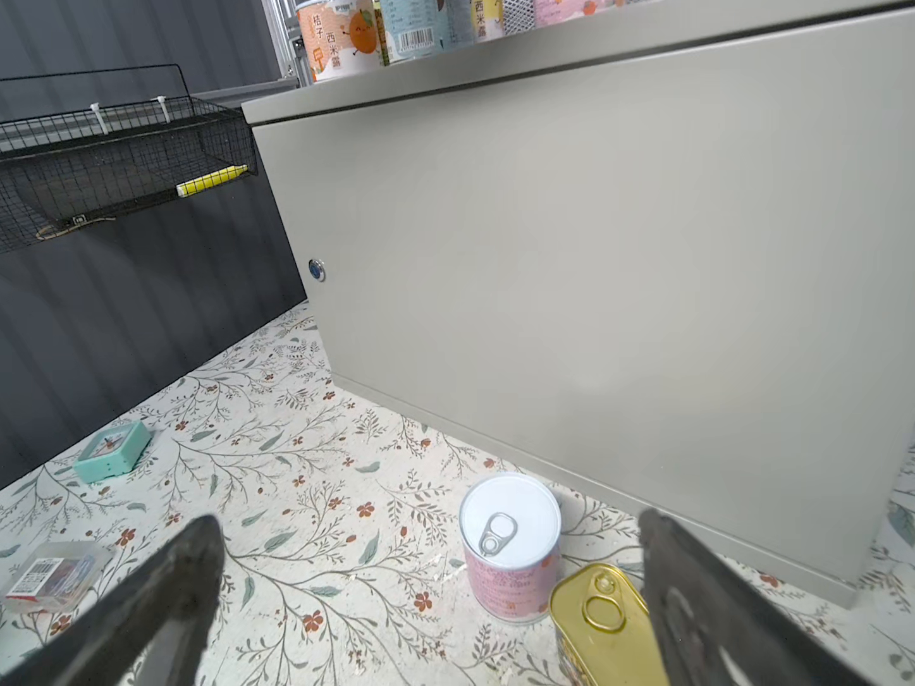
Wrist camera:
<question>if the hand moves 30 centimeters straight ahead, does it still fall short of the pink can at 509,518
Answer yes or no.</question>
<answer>no</answer>
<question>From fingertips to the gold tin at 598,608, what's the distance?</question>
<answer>about 236 millimeters</answer>
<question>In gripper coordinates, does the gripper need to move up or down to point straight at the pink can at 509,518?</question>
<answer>down</answer>
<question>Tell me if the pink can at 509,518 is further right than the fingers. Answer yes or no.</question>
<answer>yes</answer>
